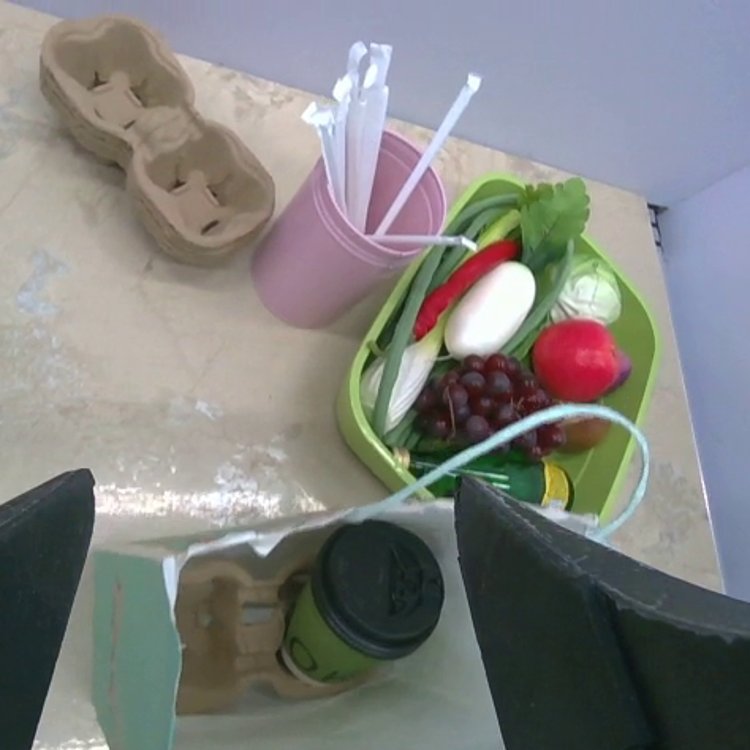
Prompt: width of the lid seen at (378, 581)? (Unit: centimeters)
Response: 8.2 cm.

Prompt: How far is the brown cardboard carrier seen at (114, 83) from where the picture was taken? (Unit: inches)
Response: 20.6 in.

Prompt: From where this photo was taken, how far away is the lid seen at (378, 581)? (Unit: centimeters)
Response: 39.0 cm.

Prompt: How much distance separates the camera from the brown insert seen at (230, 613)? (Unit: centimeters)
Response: 43.7 cm.

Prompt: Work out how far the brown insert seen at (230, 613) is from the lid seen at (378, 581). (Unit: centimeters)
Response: 11.7 cm.

